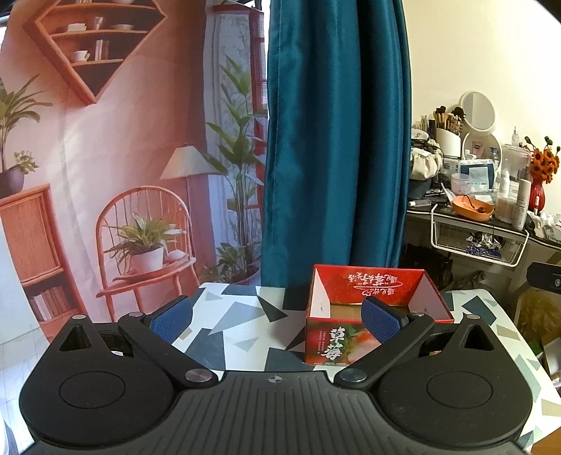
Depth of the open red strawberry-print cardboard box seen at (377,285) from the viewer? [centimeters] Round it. Depth: 65 cm.
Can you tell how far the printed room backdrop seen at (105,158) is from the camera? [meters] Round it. The depth is 0.74 m.
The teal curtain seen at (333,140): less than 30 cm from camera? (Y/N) N
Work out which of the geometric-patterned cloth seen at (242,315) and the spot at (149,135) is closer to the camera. The geometric-patterned cloth seen at (242,315).
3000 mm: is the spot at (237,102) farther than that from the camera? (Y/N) N
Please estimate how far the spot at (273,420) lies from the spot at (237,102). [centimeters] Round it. 126 cm
